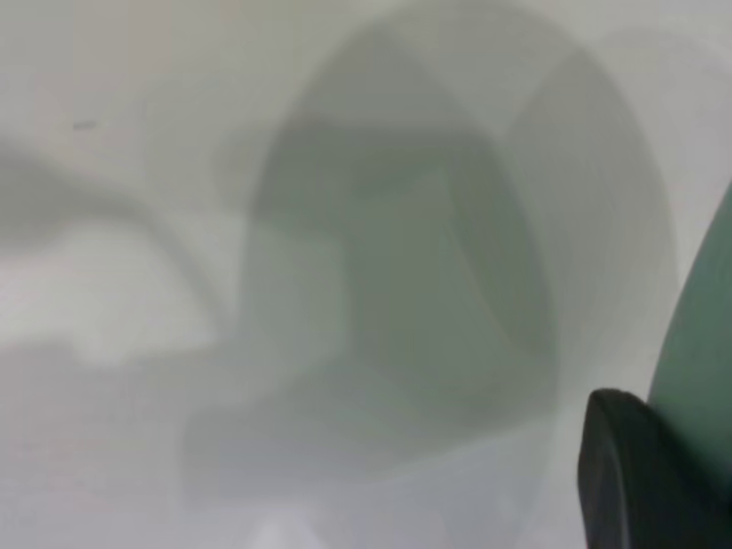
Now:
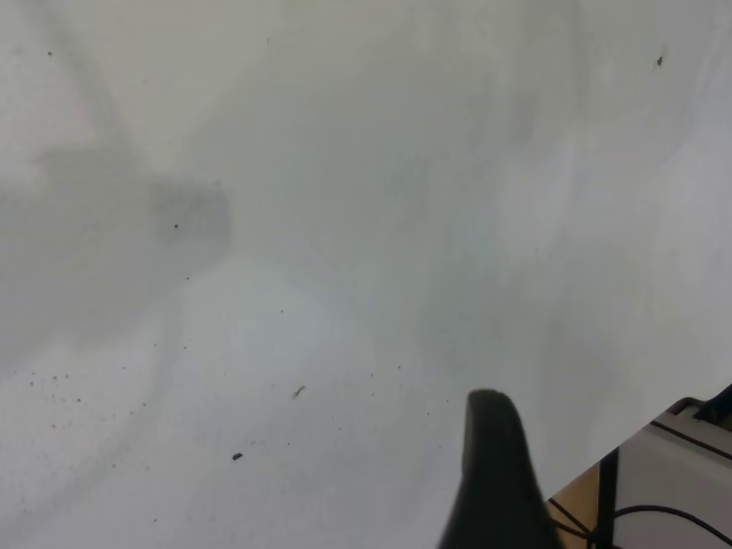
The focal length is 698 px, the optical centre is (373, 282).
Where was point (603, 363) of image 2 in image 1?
out of view
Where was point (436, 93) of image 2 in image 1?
[503, 422]
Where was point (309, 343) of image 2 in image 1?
out of view
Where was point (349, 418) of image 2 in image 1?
out of view
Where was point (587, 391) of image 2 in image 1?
out of view
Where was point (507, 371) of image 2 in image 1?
out of view
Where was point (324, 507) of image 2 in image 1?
out of view
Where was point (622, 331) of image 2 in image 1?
out of view
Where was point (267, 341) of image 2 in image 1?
out of view
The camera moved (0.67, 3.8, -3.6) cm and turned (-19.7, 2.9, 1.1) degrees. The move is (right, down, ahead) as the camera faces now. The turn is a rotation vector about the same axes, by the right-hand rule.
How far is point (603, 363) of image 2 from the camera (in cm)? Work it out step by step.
In image 1: out of view, so can't triangulate
Depth: about 42.1 cm
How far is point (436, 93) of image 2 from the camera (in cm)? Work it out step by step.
In image 1: (503, 422)
Lens distortion: small
With the camera's turn undone = (503, 422) rotated by (19.7, -2.9, -1.1) degrees = (466, 177)
Parallax in y = 177 - 93 = 84 px
Pixels from centre = 177 - 282 = -105 px
Depth = (focal length * move down - pixels from centre * move ahead) / parallax = (698 * 3.8 - (-105) * (-3.6)) / 84 = (2652.4 - 378) / 84 = 2274.4 / 84 = 27.1 cm
